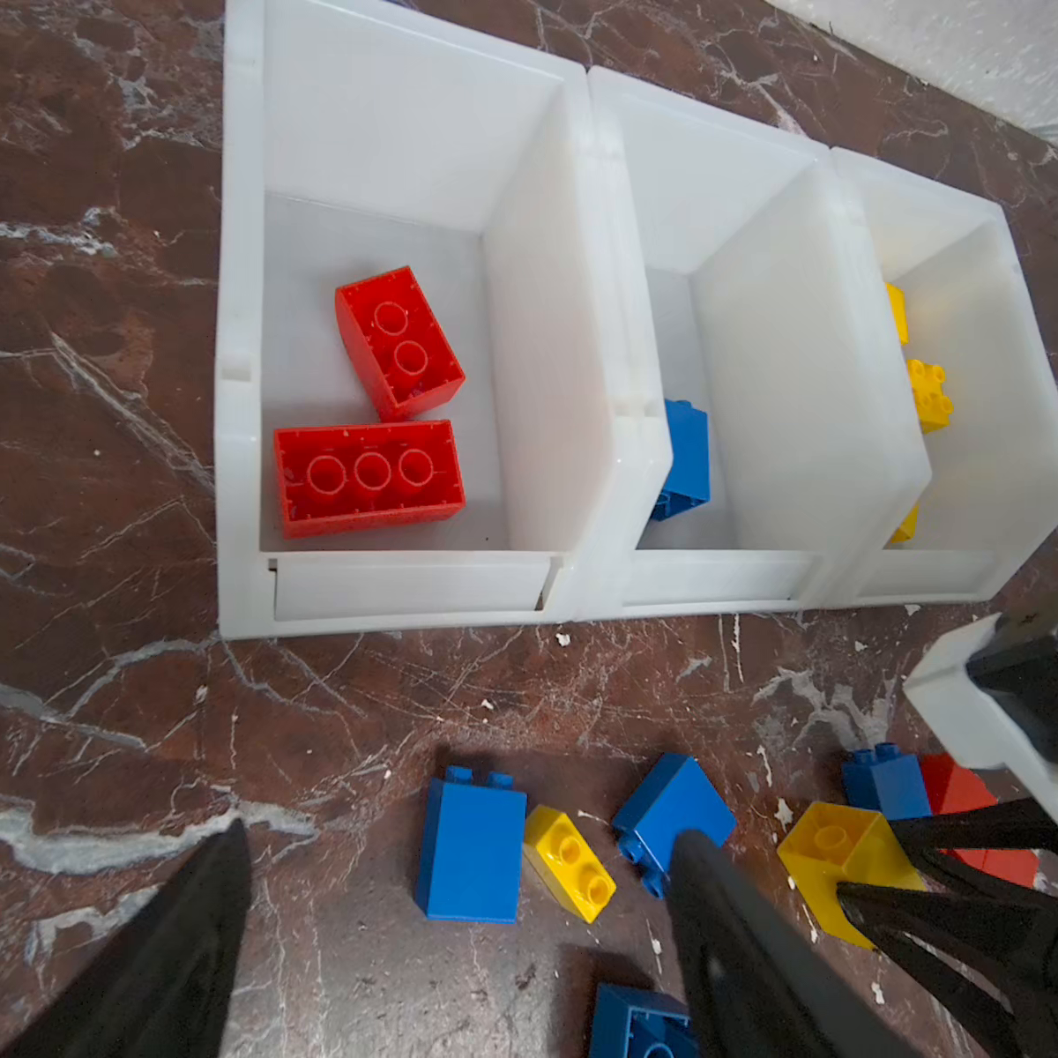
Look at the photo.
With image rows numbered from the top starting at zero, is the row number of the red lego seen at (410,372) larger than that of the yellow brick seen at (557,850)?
no
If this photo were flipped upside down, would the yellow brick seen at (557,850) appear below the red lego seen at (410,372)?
no
